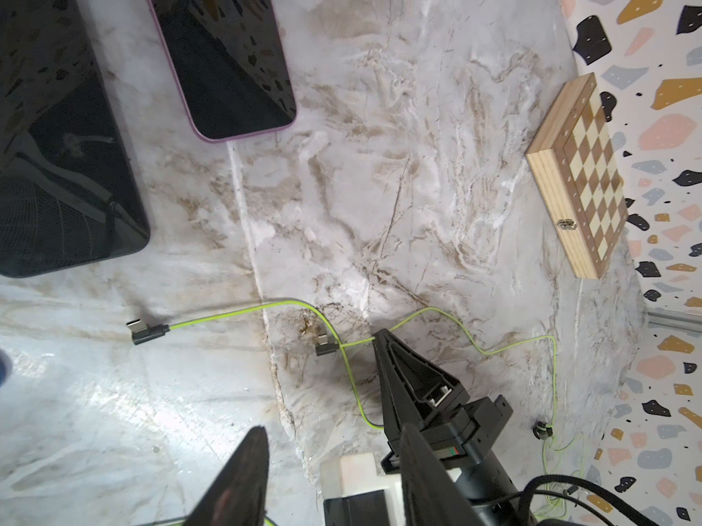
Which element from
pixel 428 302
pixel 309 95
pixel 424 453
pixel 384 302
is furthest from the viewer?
pixel 428 302

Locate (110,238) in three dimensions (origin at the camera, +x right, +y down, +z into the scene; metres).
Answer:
(-0.135, -0.013, 0.159)

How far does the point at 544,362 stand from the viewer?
47.2cm

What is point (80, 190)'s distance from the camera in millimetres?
149

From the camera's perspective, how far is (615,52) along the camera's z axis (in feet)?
1.383

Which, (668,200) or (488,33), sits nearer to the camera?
(488,33)

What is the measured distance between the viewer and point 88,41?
5.80 inches

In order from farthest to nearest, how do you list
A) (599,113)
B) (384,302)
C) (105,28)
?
1. (599,113)
2. (384,302)
3. (105,28)

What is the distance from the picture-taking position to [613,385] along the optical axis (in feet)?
2.162

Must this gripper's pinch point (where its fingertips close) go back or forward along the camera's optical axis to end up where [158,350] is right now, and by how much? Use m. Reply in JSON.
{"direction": "forward", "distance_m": 0.088}

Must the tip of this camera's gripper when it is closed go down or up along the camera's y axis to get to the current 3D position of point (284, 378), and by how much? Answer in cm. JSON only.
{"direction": "down", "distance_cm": 3.3}

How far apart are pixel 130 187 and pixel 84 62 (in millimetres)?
59

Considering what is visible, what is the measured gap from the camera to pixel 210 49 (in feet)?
0.582

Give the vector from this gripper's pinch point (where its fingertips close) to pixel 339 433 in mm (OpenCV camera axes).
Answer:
(-6, 94, 174)

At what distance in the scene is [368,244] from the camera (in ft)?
0.859

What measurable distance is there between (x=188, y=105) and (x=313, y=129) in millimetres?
84

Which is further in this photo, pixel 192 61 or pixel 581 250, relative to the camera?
pixel 581 250

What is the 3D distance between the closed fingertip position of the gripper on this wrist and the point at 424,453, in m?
0.029

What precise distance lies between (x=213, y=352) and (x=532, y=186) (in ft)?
1.337

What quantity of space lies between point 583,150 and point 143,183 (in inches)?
18.67

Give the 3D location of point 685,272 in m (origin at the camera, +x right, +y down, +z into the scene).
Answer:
(0.669, 0.019, 0.629)

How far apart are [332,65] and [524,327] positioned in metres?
0.393

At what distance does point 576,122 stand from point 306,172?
34.7 centimetres

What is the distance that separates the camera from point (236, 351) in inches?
8.22

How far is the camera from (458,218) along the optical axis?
323mm

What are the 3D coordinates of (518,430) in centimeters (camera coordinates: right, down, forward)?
(25.2, 23.7, 45.2)
